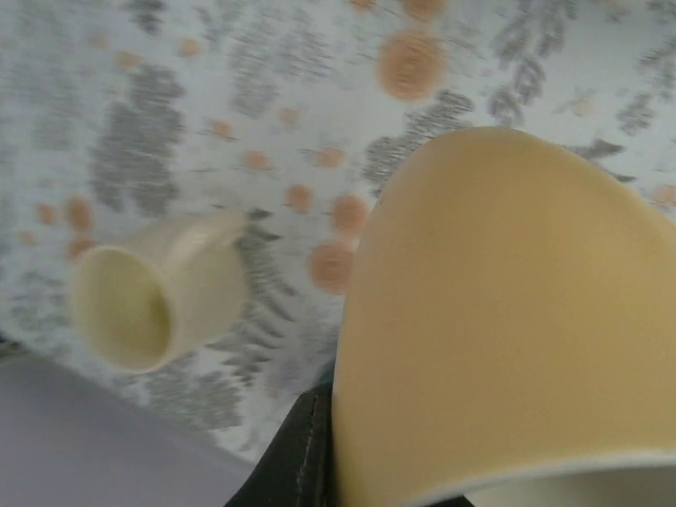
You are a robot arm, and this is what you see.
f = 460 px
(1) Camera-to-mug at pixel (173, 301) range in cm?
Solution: 28.0
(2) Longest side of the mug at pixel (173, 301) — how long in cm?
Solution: 12.3
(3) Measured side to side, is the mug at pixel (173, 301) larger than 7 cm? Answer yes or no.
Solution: yes
